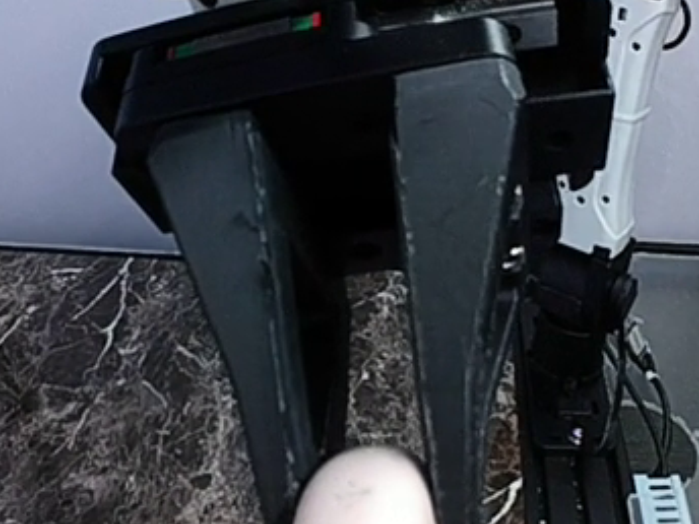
The camera sees the surface at (212, 153) at a depth of 11.1 cm.
Relative to the camera, the surface at (309, 502) sits at a depth of 9.4 cm.
The camera sees the surface at (303, 94) at a depth of 11.0 cm.
